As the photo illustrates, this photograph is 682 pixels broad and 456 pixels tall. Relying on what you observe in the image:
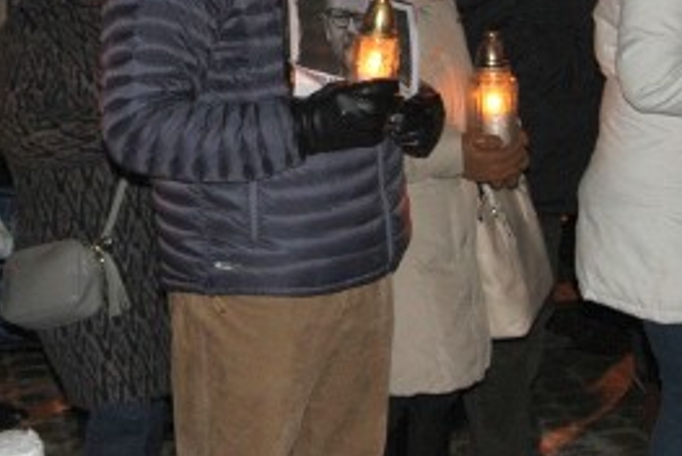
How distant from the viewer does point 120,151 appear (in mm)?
4181

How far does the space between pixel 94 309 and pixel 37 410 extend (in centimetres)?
279

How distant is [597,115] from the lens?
6.42 metres

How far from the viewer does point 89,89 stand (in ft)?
18.1

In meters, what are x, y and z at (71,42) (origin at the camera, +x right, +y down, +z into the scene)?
(-0.76, -0.52, 5.55)

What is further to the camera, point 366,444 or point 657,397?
point 657,397

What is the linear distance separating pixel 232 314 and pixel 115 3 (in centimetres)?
72

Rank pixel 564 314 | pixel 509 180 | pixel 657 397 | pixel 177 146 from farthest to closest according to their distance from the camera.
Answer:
1. pixel 564 314
2. pixel 657 397
3. pixel 509 180
4. pixel 177 146

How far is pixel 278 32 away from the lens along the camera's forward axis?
429 cm

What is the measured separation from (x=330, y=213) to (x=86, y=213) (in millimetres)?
1312

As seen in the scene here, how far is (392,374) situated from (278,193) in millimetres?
1293

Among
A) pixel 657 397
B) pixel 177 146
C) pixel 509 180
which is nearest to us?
pixel 177 146

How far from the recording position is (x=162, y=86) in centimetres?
416

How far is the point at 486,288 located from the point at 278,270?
1.62 meters

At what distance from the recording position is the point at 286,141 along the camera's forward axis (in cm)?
410

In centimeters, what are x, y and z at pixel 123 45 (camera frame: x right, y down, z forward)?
(-46, -39, 420)

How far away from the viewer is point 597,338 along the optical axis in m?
8.30

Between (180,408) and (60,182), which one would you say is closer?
(180,408)

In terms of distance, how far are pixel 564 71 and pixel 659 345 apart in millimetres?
1199

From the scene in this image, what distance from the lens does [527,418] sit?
6590 millimetres

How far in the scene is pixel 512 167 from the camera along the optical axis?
17.6 ft

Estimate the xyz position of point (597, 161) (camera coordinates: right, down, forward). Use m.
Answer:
(0.70, -0.18, 5.43)
